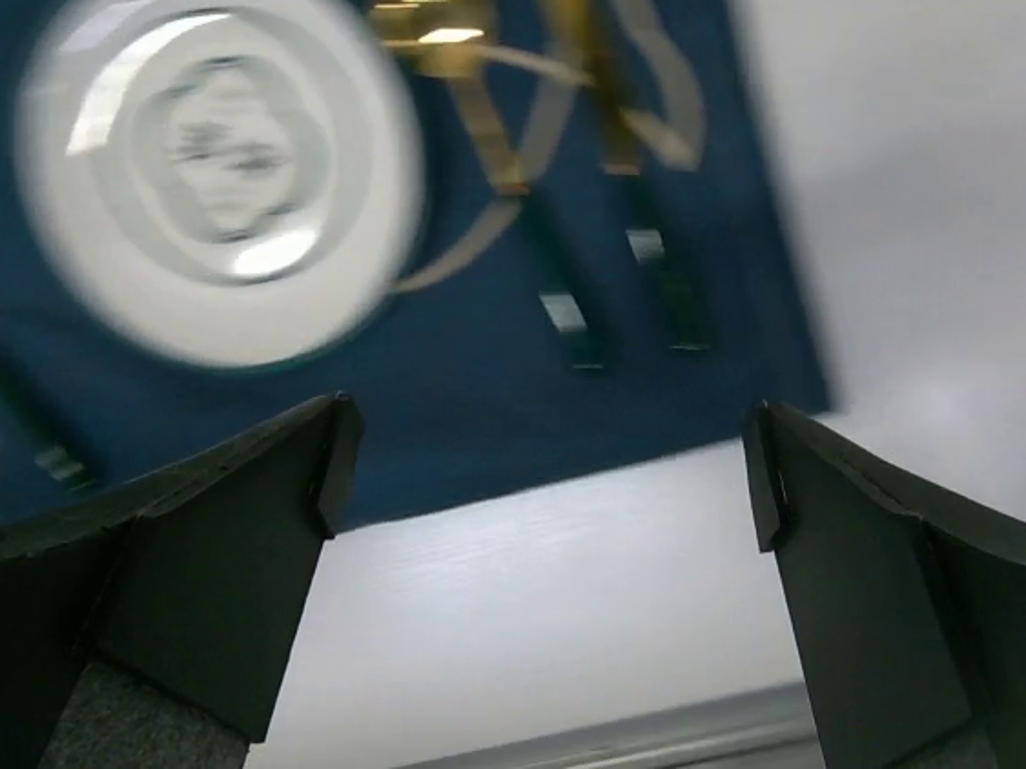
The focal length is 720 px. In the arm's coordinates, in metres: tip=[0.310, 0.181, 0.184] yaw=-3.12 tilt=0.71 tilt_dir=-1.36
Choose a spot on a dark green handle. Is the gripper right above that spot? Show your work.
Dark green handle: at (658, 254)
Where the gripper would land: (624, 305)
Gap right in the picture ≈ 0.013 m
Gap up in the picture ≈ 0.022 m
Picture right, in the arm's axes = (cos(yaw), sin(yaw)) = (cos(-3.12), sin(-3.12)) = (-1.000, -0.022)
Picture up, in the arm's axes = (-sin(yaw), cos(yaw)) = (0.022, -1.000)
Move = gap right * picture right + gap up * picture up = 0.013 * (-1.000, -0.022) + 0.022 * (0.022, -1.000) = (-0.013, -0.022) m
New position = tip + move = (0.310, 0.181) + (-0.013, -0.022) = (0.297, 0.159) m
Distance to move = sqrt((-0.013)^2 + (-0.022)^2) = 0.026 m
Lined up (within 0.02 m)? 0.026 >= 0.02, so no
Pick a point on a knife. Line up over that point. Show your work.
Knife: at (569, 4)
Where the gripper would land: (624, 305)
Gap right in the picture ≈ -0.023 m
Gap up in the picture ≈ 0.123 m
Picture right, in the arm's axes = (cos(yaw), sin(yaw)) = (cos(-3.12), sin(-3.12)) = (-1.000, -0.022)
Picture up, in the arm's axes = (-sin(yaw), cos(yaw)) = (0.022, -1.000)
Move = gap right * picture right + gap up * picture up = -0.023 * (-1.000, -0.022) + 0.123 * (0.022, -1.000) = (0.026, -0.122) m
New position = tip + move = (0.310, 0.181) + (0.026, -0.122) = (0.336, 0.059) m
Distance to move = sqrt(0.026^2 + (-0.122)^2) = 0.125 m
Already lined up (within 0.02 m)? 0.125 >= 0.02, so no
